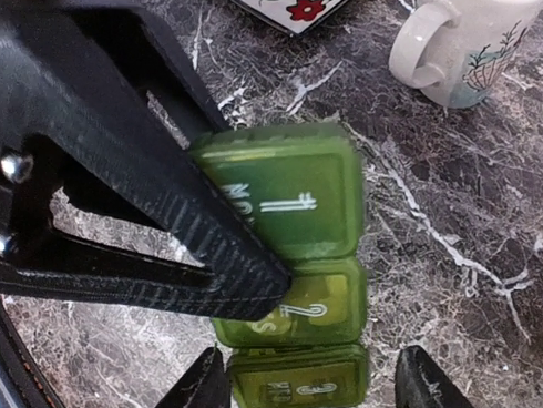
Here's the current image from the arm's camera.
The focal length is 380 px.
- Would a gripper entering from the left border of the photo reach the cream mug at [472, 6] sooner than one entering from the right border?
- no
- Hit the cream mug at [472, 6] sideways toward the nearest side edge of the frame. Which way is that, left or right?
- right
